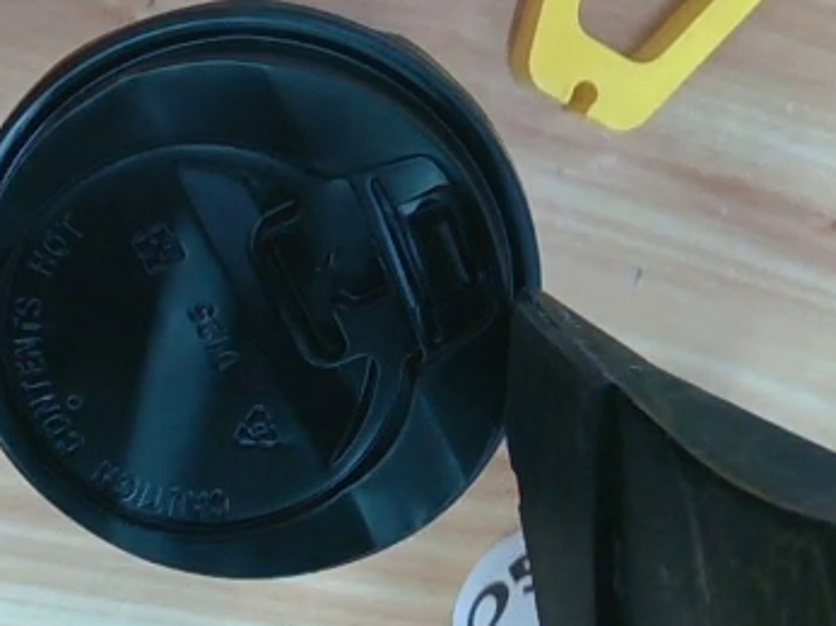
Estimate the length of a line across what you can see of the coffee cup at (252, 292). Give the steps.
Physical span ≈ 8.4 cm
Opposite edges: (202, 6), (301, 571)
Span in pixels = sqrt((301 - 202)^2 + (571 - 6)^2) = 574 px
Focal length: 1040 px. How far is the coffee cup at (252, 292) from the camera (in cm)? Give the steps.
Depth = focal length * physical span / span in pixels = 1040 * 8.4 / 574 = 15.2 cm
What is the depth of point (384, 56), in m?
0.140
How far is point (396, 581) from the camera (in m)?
0.296
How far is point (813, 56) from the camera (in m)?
0.285
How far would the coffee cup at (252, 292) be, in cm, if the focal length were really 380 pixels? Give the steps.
Depth = focal length * physical span / span in pixels = 380 * 8.4 / 574 = 5.6 cm
